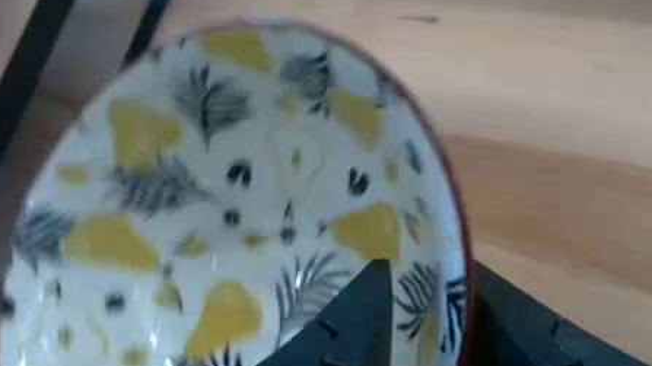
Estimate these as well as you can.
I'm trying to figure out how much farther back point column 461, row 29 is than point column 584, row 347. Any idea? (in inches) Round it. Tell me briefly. Something like 4 inches.
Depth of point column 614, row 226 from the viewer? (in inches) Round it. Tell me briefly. I'd estimate 5 inches.
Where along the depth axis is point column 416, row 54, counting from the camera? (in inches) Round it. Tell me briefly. Estimated at 6 inches.
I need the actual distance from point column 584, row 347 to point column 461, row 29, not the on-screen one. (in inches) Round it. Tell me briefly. ~5 inches
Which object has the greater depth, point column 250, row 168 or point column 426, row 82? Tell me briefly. Point column 426, row 82 is deeper.
